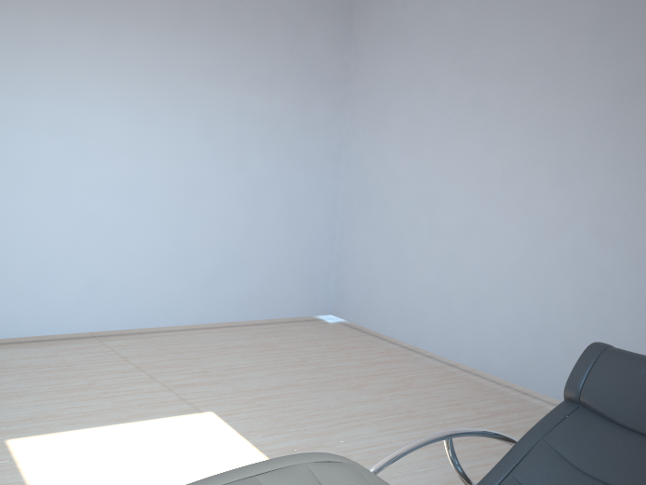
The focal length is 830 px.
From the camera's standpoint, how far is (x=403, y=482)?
4163mm

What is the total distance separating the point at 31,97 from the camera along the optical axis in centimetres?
593

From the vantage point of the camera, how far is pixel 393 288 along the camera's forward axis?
705 centimetres

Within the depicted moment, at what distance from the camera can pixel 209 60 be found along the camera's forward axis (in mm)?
6705

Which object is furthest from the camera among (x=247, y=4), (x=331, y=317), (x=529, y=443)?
(x=331, y=317)

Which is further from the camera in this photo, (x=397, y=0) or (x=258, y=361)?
(x=397, y=0)

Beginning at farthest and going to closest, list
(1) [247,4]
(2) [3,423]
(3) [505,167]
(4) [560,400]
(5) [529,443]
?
(1) [247,4], (3) [505,167], (4) [560,400], (2) [3,423], (5) [529,443]

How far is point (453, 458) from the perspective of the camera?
3.03 m

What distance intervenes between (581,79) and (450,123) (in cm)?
123

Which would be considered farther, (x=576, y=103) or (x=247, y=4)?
(x=247, y=4)

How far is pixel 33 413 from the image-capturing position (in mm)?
4686

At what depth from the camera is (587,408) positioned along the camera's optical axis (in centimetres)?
323

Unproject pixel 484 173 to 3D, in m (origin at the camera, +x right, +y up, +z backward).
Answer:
(1.20, 0.51, -6.19)

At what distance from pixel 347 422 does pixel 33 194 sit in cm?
291

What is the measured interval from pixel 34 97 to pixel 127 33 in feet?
2.87

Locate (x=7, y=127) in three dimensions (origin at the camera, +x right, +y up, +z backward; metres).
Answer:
(-2.26, 0.82, -5.87)

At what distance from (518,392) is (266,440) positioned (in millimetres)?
2165

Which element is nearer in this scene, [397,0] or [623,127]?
[623,127]

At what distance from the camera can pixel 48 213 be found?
6.13 m

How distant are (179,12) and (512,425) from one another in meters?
3.98

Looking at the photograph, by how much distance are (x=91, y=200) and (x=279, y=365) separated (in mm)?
1923

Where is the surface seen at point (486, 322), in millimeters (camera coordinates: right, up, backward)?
(1215, -597, -6186)

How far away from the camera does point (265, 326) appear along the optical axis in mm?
7304
